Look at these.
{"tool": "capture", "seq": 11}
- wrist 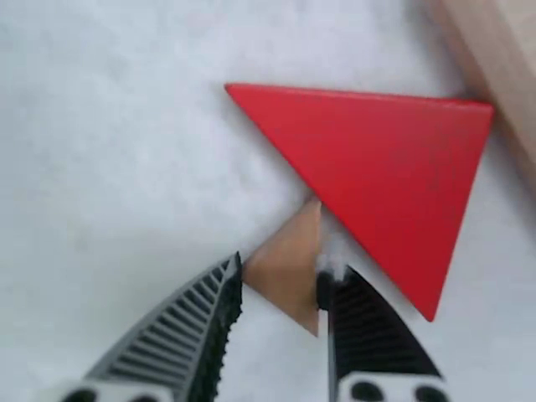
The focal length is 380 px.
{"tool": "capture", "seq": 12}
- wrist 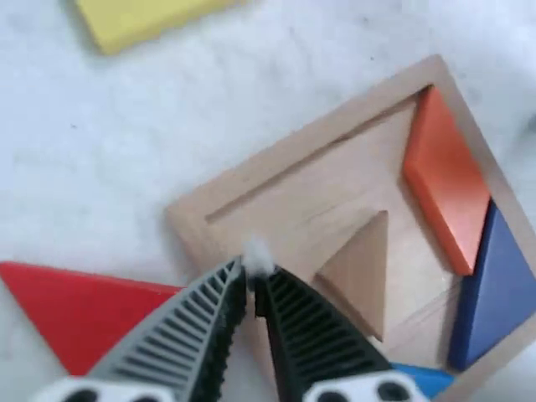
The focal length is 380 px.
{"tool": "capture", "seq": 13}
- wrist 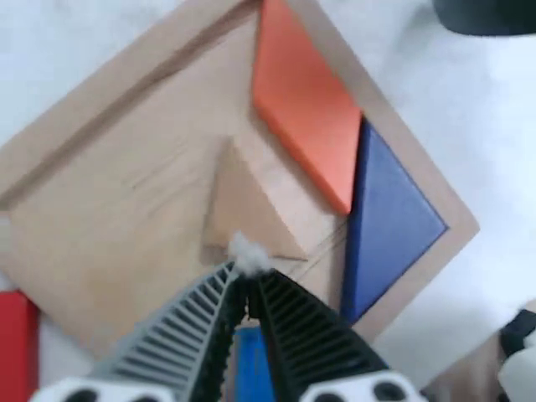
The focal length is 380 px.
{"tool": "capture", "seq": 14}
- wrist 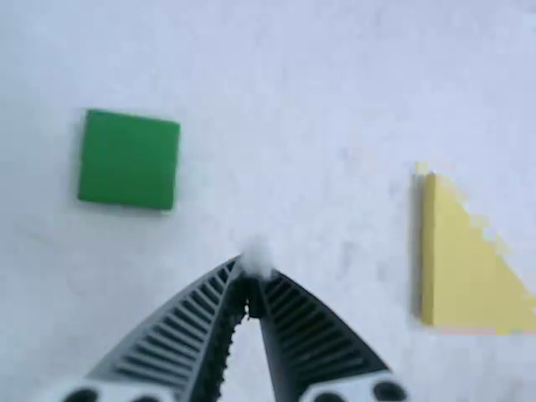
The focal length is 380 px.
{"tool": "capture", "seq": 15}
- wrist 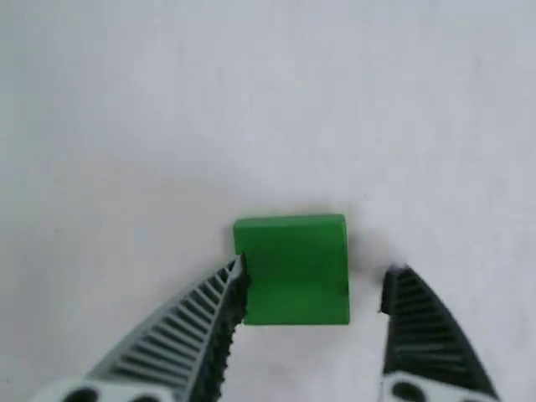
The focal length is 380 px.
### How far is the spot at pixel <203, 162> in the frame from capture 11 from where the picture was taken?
~10.9 cm

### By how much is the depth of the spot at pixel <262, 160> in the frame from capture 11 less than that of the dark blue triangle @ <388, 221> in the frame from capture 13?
2.3 cm

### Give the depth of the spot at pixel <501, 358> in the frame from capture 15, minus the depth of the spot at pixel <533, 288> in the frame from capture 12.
-2.4 cm

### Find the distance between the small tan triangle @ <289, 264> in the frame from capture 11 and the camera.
~11.1 cm

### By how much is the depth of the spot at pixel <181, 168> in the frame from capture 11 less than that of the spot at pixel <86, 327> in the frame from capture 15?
2.5 cm

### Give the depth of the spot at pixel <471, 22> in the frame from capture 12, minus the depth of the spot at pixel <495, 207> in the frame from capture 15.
4.9 cm

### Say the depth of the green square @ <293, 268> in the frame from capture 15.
~11.7 cm

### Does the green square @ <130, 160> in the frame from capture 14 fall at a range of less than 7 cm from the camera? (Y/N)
N

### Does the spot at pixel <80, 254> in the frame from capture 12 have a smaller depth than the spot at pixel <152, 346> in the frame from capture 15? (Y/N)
N

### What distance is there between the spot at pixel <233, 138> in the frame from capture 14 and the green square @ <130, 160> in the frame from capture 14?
~4.5 cm

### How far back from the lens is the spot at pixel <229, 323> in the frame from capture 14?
~10.4 cm

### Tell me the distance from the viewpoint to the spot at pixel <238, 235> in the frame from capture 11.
~11.7 cm

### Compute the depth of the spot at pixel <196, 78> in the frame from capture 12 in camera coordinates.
~14.2 cm

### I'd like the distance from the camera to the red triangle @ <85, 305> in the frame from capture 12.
~12.3 cm

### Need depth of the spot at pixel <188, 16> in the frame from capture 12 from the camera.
~13.6 cm

